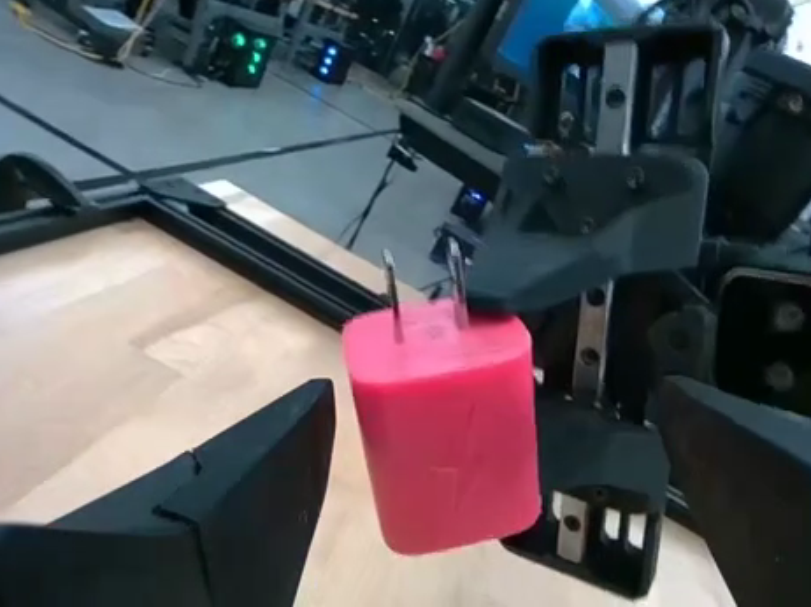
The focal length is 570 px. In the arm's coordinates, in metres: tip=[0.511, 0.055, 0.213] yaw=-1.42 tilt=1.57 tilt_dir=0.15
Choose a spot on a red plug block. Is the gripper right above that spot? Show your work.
Red plug block: pixel (441, 421)
Where the gripper would land: (494, 396)
Gap right in the image ≈ -0.009 m
Gap up in the image ≈ -0.011 m
Image right, in the arm's axes = (cos(yaw), sin(yaw)) = (cos(-1.42), sin(-1.42)) = (0.150, -0.989)
Image up, in the arm's axes = (-sin(yaw), cos(yaw)) = (0.989, 0.150)
Move = gap right · image right + gap up · image up = -0.009 · (0.150, -0.989) + (-0.011) · (0.989, 0.150) = (-0.012, 0.007) m
Goal = tip + move = (0.511, 0.055) + (-0.012, 0.007) = (0.499, 0.062) m
Distance to move = √((-0.012)² + 0.007²) = 0.014 m
Lined up (within 0.02 m)? 0.014 < 0.02, so yes
